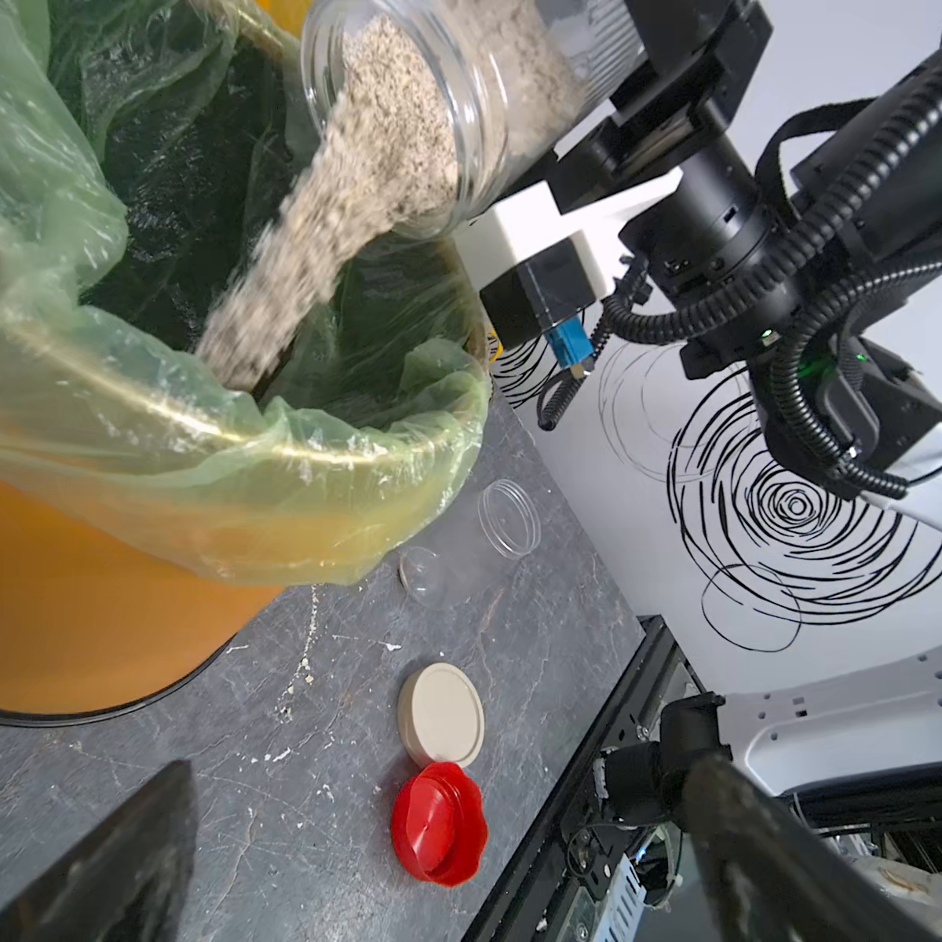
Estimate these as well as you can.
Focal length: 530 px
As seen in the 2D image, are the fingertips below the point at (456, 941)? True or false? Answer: false
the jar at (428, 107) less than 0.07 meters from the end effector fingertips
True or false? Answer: false
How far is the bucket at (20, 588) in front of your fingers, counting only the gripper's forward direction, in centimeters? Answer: 8.4
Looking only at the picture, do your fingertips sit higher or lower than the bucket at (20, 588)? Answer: lower
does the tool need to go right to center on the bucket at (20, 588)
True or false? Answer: false
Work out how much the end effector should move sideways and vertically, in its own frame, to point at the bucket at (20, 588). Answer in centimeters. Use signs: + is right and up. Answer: [-14.6, -2.6]
